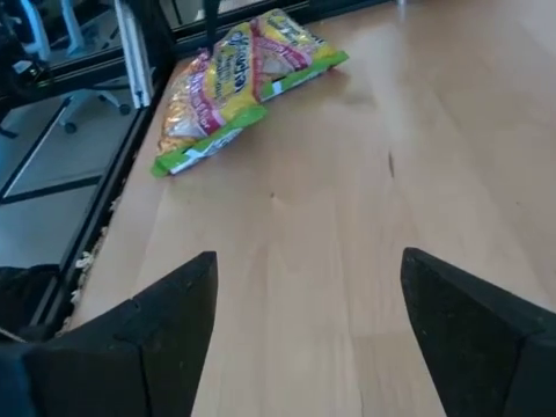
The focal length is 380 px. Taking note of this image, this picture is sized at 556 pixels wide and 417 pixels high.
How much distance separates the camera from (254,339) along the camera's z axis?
206 mm

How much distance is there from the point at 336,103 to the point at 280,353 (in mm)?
222

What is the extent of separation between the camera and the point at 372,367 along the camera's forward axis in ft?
0.591

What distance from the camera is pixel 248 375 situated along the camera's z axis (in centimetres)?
19.4

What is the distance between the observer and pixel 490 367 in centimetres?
7.0

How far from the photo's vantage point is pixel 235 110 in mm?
284

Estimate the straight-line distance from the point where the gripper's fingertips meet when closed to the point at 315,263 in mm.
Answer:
121

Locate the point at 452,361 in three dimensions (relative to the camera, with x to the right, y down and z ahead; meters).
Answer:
(0.038, 0.033, 0.082)

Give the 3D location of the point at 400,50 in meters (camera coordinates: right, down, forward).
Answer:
(0.117, -0.152, 0.364)

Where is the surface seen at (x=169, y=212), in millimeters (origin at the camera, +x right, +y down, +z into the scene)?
(-85, 3, 297)

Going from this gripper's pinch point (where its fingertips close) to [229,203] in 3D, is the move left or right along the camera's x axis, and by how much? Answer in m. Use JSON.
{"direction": "left", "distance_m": 0.045}

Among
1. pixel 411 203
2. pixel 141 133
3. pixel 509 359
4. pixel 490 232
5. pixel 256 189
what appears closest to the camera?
pixel 509 359

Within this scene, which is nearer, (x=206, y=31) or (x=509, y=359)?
(x=509, y=359)

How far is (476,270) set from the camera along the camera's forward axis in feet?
0.649

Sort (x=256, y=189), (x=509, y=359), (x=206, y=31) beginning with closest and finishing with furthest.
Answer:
1. (x=509, y=359)
2. (x=256, y=189)
3. (x=206, y=31)

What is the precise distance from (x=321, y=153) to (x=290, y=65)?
114 millimetres

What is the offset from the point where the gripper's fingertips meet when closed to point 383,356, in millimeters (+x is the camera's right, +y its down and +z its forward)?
(42, 52, 73)

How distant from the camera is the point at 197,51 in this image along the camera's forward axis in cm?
49.7

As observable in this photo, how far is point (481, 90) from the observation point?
292 millimetres

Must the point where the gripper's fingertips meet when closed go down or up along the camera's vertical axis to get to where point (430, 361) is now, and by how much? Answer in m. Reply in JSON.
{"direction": "down", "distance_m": 0.019}

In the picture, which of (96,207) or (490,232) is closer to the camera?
(490,232)

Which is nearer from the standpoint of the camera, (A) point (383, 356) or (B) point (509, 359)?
(B) point (509, 359)

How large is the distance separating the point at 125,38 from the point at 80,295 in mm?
307

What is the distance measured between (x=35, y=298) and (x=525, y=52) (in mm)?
417

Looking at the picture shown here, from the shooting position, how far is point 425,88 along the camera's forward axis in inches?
12.35

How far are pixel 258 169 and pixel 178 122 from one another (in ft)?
0.255

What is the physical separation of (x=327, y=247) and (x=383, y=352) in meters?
0.072
